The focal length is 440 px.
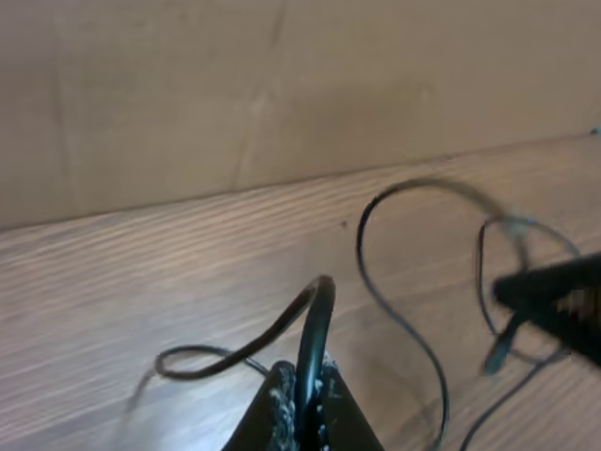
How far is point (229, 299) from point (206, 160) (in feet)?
0.420

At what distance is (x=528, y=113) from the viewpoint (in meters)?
0.594

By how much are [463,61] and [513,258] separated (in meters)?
0.249

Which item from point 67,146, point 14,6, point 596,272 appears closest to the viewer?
point 596,272

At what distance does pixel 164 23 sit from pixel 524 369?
18.07 inches

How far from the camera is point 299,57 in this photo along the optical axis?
0.346 m

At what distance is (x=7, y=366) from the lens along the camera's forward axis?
12.55 inches

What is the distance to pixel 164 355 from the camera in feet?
1.164

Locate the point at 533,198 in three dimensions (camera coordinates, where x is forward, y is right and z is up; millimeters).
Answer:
(614, 332, 38)

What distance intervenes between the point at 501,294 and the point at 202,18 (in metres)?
0.246

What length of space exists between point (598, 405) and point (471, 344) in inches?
6.27

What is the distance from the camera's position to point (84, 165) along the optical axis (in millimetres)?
349

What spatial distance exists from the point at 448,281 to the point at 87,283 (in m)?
0.362

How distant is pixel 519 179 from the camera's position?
62.8 centimetres

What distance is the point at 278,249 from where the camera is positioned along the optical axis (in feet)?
1.446

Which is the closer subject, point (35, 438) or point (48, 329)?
point (35, 438)

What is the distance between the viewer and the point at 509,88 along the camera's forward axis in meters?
0.515

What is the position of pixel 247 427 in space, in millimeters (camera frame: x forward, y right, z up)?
(66, -8, -30)

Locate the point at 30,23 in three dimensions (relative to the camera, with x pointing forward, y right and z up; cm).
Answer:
(24.6, -14.9, 11.1)

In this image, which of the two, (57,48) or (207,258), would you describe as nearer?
(57,48)

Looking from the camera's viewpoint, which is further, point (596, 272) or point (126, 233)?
point (126, 233)

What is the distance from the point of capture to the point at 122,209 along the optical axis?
1.345 feet

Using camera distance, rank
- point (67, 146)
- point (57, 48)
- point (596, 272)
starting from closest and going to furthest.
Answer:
1. point (596, 272)
2. point (57, 48)
3. point (67, 146)
